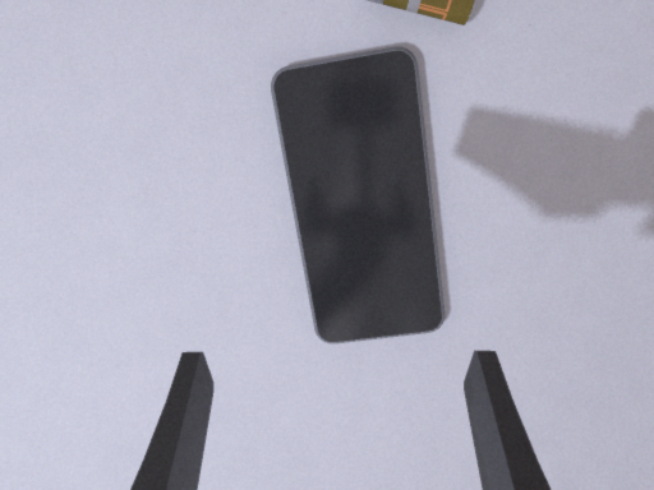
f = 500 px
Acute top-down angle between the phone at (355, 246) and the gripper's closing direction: 82 deg
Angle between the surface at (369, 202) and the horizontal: 0 deg
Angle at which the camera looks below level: 74 deg
